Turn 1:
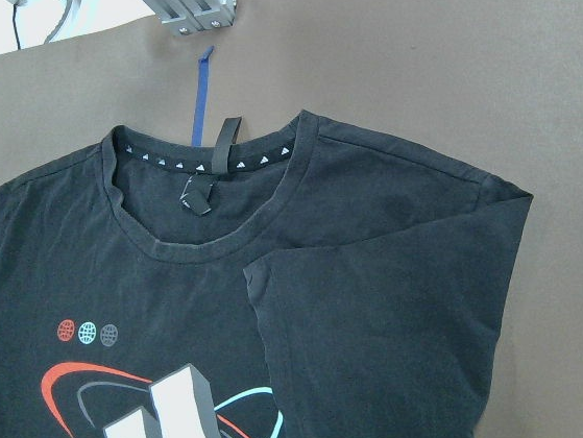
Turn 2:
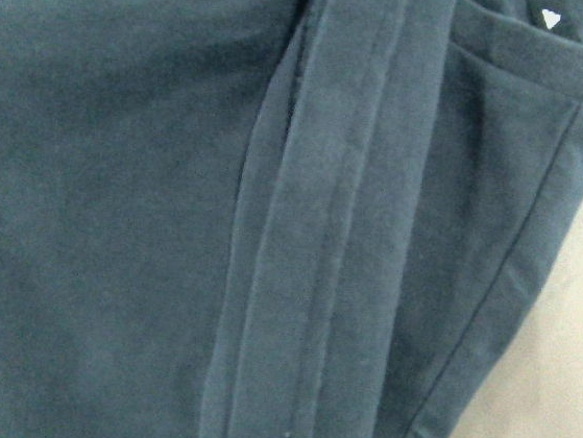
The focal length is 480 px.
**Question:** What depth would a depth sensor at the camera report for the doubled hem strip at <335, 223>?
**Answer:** 13.7 cm

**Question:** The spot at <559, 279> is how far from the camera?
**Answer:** 14.8 cm

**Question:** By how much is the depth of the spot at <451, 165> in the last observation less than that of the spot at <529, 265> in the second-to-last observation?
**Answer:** 15.6 cm

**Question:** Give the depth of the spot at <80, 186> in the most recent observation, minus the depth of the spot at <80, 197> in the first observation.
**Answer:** -31.2 cm

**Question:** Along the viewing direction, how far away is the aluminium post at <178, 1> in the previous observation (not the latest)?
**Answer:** 40.4 cm

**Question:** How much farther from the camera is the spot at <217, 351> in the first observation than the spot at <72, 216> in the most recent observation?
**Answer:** 22.4 cm

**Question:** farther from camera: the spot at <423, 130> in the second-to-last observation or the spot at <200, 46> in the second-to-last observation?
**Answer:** The spot at <200, 46> in the second-to-last observation

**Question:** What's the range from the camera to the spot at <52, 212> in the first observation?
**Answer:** 45.5 cm

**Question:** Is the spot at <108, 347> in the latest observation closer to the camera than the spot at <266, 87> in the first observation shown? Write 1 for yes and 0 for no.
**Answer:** 1

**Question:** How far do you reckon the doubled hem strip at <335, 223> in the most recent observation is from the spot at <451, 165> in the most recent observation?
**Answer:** 4.1 cm

